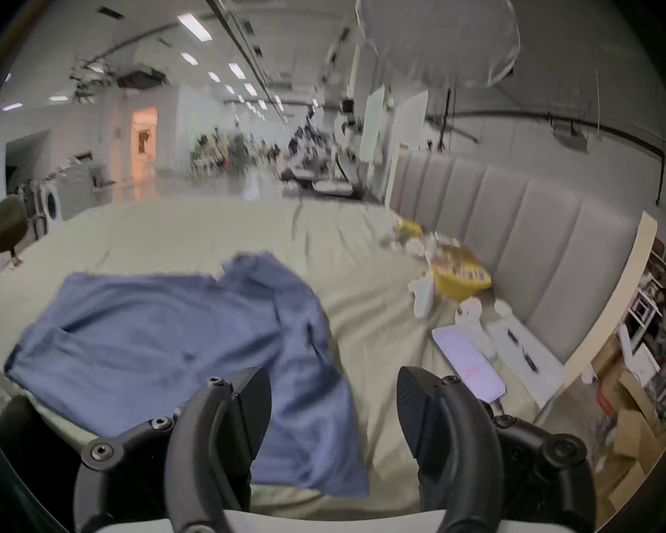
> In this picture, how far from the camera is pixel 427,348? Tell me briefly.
That's 0.34 m.
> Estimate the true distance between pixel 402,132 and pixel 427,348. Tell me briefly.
roughly 3.35 m
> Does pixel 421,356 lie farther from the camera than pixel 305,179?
No.
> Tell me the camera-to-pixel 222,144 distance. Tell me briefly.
5.08 m or so.
